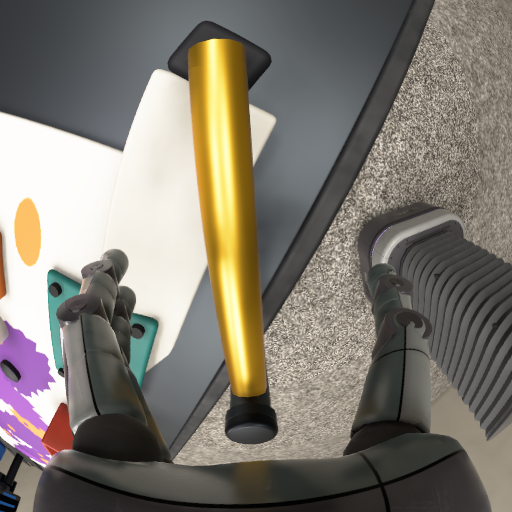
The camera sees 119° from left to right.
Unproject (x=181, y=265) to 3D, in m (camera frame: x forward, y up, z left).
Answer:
(0.216, -0.009, 0.068)

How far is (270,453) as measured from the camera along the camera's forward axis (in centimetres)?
189.0

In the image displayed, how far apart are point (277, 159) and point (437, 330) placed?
79.0 cm

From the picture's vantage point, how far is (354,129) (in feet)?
0.628

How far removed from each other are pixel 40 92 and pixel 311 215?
12.91 inches

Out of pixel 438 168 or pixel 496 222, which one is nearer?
pixel 438 168

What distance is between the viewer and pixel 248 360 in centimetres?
13.3

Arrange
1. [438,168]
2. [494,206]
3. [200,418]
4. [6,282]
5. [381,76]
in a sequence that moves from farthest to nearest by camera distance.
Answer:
[494,206], [438,168], [200,418], [6,282], [381,76]

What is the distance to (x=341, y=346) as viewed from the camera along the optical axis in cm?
130.0

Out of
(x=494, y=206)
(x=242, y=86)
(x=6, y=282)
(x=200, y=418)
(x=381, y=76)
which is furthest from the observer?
(x=494, y=206)

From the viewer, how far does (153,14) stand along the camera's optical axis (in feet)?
0.447

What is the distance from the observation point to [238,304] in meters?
0.117

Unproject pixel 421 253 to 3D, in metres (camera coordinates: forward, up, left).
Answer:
(0.727, 0.009, -0.581)

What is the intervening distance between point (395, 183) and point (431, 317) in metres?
0.607

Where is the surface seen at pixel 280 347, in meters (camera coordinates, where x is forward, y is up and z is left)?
(1.270, -0.498, -0.133)

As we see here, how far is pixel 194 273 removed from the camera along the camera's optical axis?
8.84 inches

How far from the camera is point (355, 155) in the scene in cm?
19.8

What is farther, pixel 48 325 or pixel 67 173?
pixel 48 325

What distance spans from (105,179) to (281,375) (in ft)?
4.766

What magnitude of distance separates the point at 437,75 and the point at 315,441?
9.467 ft

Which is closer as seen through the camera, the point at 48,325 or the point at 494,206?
the point at 48,325

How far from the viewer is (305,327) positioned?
1.223 metres

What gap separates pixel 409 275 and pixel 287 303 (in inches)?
22.99
